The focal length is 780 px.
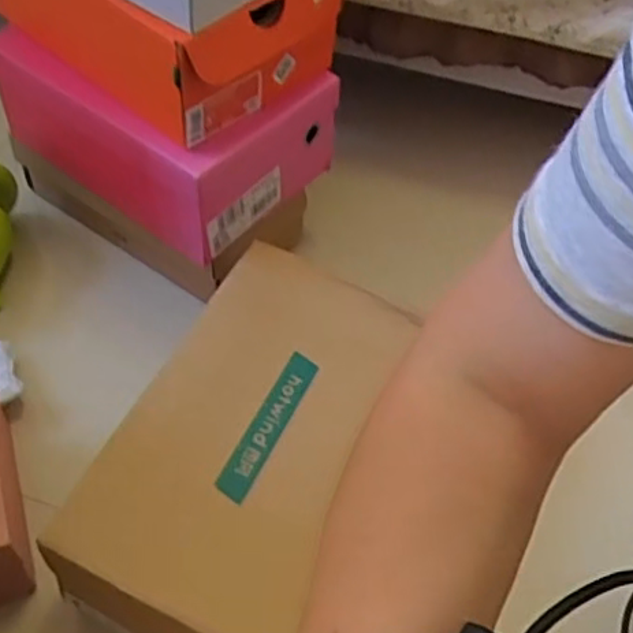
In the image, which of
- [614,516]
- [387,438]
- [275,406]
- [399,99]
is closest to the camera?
[387,438]

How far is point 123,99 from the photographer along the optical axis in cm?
67.2

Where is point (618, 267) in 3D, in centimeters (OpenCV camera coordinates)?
(9.4, -1.5, 24.3)

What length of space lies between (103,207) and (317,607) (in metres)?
0.601

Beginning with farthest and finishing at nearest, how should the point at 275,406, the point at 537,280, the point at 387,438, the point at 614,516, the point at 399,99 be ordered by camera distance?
the point at 399,99, the point at 614,516, the point at 275,406, the point at 387,438, the point at 537,280

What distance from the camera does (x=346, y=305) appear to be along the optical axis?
2.242 ft

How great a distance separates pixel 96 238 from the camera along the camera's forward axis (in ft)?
2.843

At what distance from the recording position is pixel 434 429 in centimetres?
29.4

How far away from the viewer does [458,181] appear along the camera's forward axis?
1.016 m

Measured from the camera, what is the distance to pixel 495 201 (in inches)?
40.46

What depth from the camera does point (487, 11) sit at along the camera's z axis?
0.772m

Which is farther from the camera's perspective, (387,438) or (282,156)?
(282,156)

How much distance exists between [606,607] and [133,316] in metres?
0.528

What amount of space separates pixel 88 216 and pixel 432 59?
42.4 cm

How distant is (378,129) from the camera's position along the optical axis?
959 millimetres

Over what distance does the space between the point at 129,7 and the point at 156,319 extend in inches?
13.63

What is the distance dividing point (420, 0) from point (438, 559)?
659 millimetres

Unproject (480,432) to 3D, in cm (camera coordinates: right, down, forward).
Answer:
(6.2, 4.4, 29.5)

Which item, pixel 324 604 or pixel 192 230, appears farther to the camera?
pixel 192 230

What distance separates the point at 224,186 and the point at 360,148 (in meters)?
0.311

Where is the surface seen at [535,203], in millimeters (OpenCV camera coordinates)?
(79, -41, 280)

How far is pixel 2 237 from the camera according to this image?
806 mm

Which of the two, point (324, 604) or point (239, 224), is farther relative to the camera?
point (239, 224)
